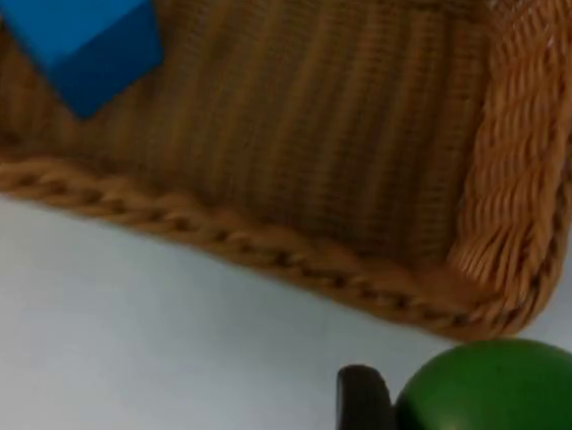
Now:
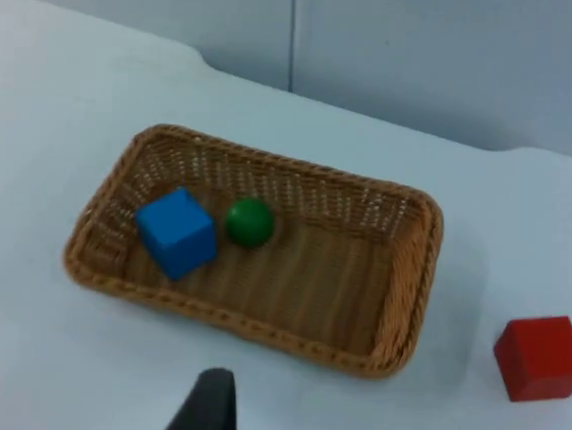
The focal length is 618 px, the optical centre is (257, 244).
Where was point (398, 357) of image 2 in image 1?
[532, 296]
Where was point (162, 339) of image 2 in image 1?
[76, 232]
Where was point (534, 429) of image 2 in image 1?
out of view
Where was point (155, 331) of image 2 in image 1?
[61, 216]
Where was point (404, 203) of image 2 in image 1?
out of view
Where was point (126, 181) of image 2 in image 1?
out of view
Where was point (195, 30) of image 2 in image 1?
out of view
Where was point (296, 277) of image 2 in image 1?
[313, 100]
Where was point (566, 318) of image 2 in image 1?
out of view
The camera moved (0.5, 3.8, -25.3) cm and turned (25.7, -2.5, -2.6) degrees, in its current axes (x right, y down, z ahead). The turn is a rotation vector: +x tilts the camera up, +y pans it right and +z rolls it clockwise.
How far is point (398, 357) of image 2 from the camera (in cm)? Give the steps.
In image 1: (532, 296)
Lens distortion: small
Corrected for the turn = (532, 296) rotated by (-25.7, 2.5, 2.6) degrees = (604, 630)
Parallax in y = 630 - 357 = 273 px
Pixels from centre = 630 - 244 = 386 px
Depth = (focal length * move down - pixels from centre * move ahead) / parallax = (618 * 3.8 - 386 * (-25.3)) / 273 = (2348.4 - (-9765.8)) / 273 = 12114.2 / 273 = 44.4 cm
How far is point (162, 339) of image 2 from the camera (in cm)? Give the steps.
In image 1: (76, 232)
Lens distortion: small
Corrected for the turn = (76, 232) rotated by (-25.7, 2.5, 2.6) degrees = (84, 516)
Parallax in y = 516 - 339 = 177 px
Pixels from centre = 516 - 244 = 272 px
Depth = (focal length * move down - pixels from centre * move ahead) / parallax = (618 * 3.8 - 272 * (-25.3)) / 177 = (2348.4 - (-6881.6)) / 177 = 9230 / 177 = 52.1 cm
